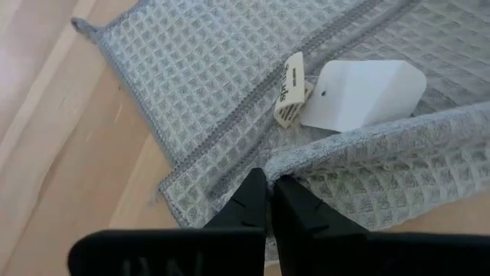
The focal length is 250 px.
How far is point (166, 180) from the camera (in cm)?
13.0
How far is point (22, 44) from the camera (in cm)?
16.9
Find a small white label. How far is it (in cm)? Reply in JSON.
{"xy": [296, 89], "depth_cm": 11.6}
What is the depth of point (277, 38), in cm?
13.7
